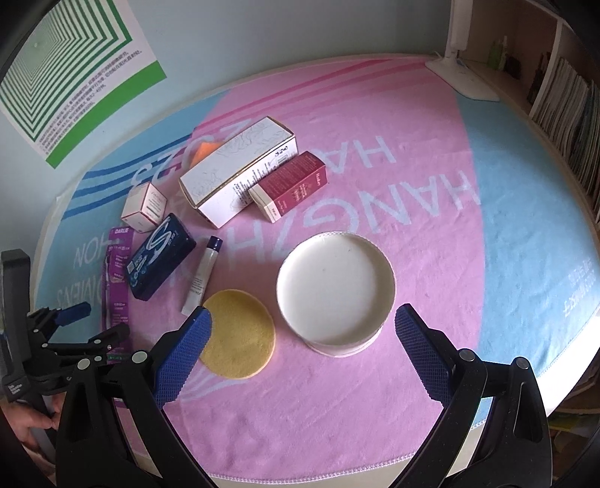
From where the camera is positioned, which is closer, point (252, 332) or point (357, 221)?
point (252, 332)

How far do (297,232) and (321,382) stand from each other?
13.0cm

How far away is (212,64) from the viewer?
0.34 metres

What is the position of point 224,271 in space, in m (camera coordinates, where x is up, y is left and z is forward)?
(-0.025, 0.072, 0.205)

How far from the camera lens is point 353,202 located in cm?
21.2

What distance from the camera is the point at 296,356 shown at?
0.17 metres

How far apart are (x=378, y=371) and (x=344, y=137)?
0.24m

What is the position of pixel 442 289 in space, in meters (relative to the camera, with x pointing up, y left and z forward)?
(-0.038, -0.117, 0.165)

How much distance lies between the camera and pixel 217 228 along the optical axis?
0.726 feet

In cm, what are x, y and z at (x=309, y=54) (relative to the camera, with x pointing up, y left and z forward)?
(39.7, -1.4, 36.2)

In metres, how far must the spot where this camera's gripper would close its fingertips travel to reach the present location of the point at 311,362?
0.06

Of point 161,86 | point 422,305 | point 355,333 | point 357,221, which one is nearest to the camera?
point 355,333

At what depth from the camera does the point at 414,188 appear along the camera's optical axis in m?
0.21

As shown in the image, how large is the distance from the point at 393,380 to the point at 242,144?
0.24 metres

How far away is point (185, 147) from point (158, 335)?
0.27 metres

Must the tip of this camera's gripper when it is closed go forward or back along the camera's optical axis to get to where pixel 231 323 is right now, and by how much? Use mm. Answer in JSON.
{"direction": "forward", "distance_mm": 46}

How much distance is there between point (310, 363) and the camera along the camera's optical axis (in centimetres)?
16.2

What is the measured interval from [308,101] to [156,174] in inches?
9.94

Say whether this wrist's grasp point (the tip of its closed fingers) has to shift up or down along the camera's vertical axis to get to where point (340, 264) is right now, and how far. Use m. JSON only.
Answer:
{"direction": "up", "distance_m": 0.028}

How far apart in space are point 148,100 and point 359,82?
445mm

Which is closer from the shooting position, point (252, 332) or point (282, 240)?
point (252, 332)

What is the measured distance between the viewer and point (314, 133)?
0.849 ft

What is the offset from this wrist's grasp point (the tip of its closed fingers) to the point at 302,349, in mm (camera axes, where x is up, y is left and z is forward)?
(-45, 1, 38)

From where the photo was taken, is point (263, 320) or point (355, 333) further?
point (263, 320)

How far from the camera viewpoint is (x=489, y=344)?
0.14 metres

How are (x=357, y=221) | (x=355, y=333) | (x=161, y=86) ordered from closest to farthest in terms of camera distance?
(x=355, y=333), (x=357, y=221), (x=161, y=86)

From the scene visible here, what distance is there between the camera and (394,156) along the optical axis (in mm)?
227
